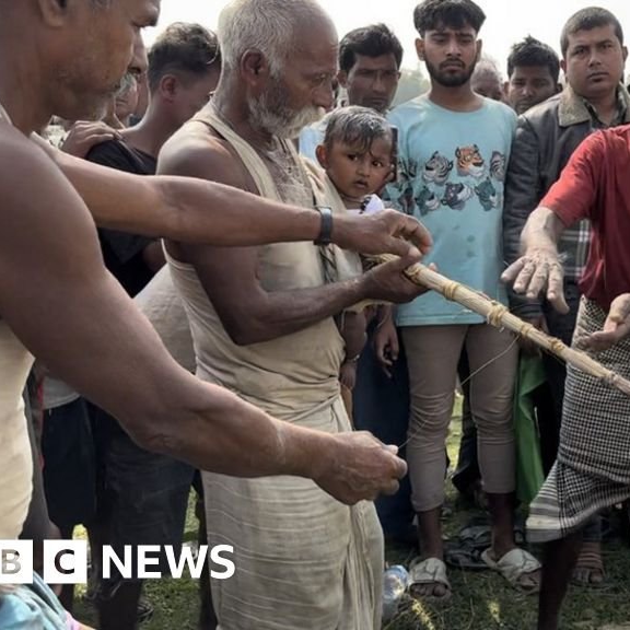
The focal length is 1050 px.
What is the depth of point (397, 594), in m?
3.979
